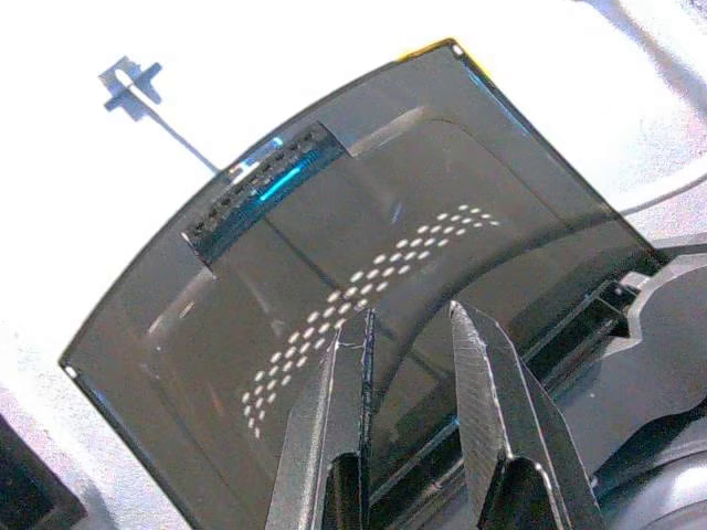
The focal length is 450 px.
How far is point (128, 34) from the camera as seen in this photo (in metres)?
0.600

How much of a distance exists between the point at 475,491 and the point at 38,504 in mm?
514

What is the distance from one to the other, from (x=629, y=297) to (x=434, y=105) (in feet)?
0.749

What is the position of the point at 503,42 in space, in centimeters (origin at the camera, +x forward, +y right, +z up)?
(63.6, 21.4, 31.0)

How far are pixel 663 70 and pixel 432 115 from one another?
1.171 feet

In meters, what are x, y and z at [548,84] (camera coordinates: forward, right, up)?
(0.614, 0.270, 0.241)

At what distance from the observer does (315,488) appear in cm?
6.5

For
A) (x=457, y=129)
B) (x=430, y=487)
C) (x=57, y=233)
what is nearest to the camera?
(x=430, y=487)

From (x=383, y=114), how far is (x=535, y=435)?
14.39 inches

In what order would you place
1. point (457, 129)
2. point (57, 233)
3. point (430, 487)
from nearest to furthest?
point (430, 487)
point (457, 129)
point (57, 233)

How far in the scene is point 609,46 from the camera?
1.794 feet

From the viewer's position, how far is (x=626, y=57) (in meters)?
0.542

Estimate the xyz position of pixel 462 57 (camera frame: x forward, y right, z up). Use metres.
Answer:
(0.414, 0.101, 0.187)

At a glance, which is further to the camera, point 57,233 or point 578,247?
point 57,233

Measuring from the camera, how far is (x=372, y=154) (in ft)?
1.282

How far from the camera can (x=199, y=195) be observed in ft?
1.269

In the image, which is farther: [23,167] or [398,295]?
[23,167]

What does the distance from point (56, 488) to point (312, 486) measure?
0.517 metres

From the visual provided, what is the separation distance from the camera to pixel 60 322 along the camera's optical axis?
551mm

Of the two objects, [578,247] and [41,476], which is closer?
[578,247]

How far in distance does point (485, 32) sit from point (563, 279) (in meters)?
0.431

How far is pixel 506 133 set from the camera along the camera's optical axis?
1.299 ft

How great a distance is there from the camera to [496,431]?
7.3 cm
